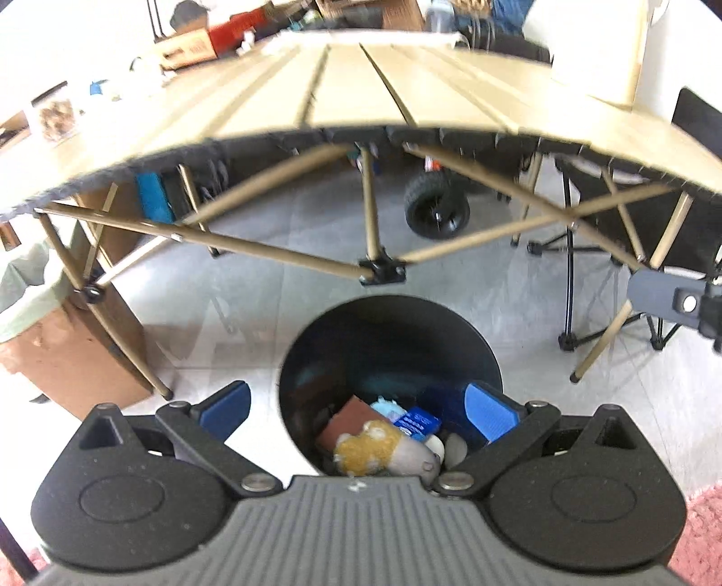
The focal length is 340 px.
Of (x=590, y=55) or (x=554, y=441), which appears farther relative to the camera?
(x=590, y=55)

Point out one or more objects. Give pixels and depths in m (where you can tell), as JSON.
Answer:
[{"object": "pink rug", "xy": [699, 531]}, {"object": "cardboard box", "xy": [67, 355]}, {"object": "blue packet", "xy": [417, 424], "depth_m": 0.483}, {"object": "tan slatted folding table", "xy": [342, 85], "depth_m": 0.235}, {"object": "black round trash bin", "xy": [315, 360], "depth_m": 0.391}, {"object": "black wheel", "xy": [435, 208], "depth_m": 0.796}]

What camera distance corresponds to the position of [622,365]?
59.4 cm

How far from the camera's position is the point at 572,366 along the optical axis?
60.5cm

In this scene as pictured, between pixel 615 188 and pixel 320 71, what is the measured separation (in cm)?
47.5

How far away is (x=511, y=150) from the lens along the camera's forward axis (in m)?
0.166

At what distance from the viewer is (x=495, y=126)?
0.165 metres

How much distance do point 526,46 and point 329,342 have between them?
3.035 ft

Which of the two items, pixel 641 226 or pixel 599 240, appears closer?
pixel 599 240

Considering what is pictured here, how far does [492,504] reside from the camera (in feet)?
0.167

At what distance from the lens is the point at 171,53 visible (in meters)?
0.526

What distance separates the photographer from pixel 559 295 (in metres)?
0.739

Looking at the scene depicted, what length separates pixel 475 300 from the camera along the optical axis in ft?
2.414

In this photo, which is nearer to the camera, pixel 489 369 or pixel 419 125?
pixel 419 125

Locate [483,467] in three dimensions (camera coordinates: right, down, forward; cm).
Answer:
(2.7, 3.7, 6.5)

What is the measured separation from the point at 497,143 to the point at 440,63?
0.286 m

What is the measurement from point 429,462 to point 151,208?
107.8 cm

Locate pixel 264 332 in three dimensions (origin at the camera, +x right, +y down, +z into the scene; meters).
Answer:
(-0.200, 0.067, 0.693)
